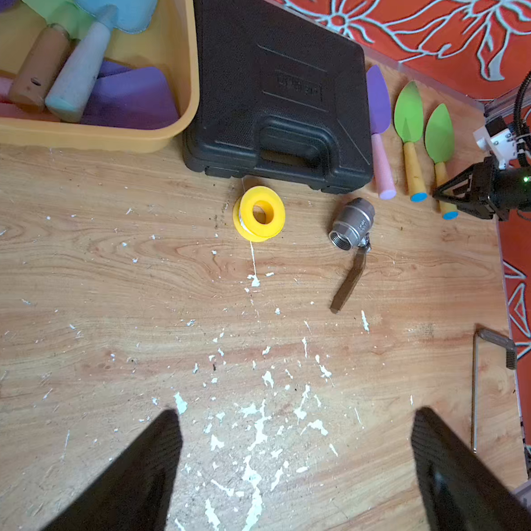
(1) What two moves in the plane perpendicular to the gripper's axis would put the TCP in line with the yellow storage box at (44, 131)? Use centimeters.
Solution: Left by 18.4 cm, up by 6.2 cm.
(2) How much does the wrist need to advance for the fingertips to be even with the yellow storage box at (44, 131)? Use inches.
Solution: About 6.9 in.
